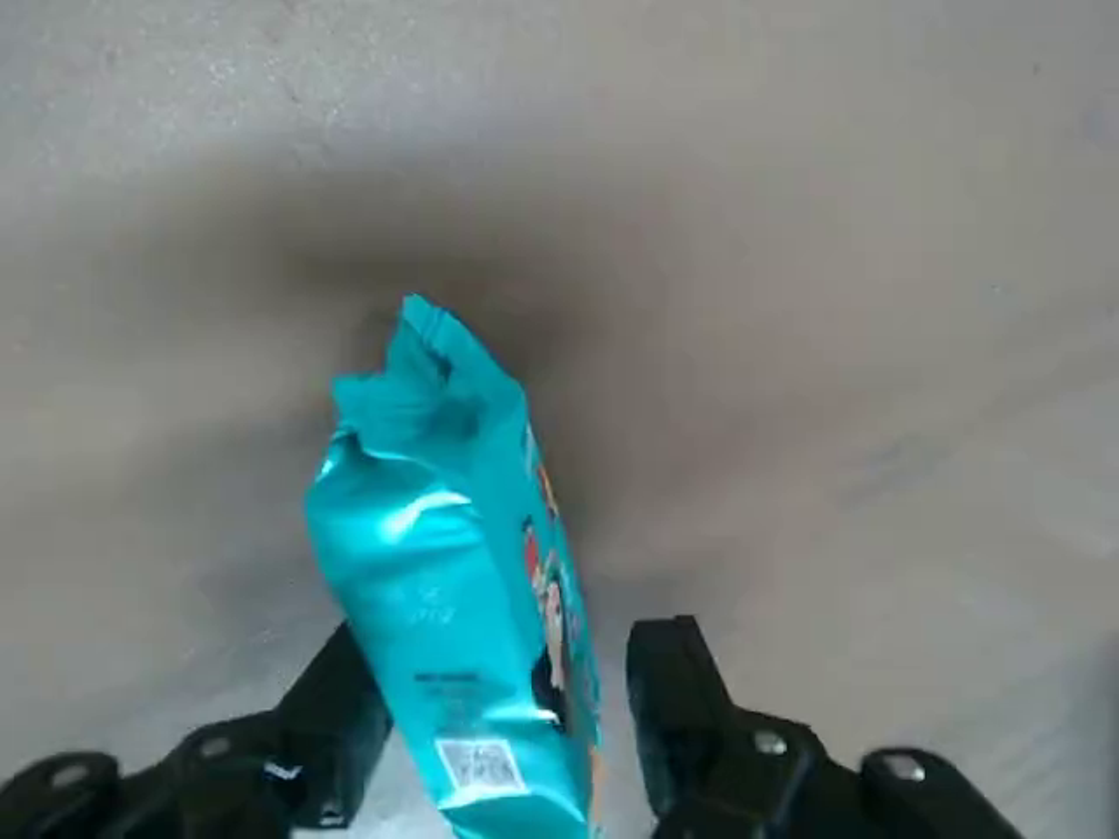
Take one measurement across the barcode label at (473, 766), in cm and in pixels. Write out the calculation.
True span ≈ 1.2 cm
Edges: (444, 766), (516, 766)
Span in the image = 516 - 444 = 72 px
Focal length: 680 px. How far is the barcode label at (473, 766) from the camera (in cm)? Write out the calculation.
Distance = focal length · true span / span in the image = 680 · 1.2 / 72 = 11.3 cm
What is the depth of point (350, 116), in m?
0.128
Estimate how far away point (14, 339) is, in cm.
12.7
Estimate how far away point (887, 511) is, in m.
0.196
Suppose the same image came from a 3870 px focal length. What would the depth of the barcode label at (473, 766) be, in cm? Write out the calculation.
Distance = focal length · true span / span in the image = 3870 · 1.2 / 72 = 64.5 cm
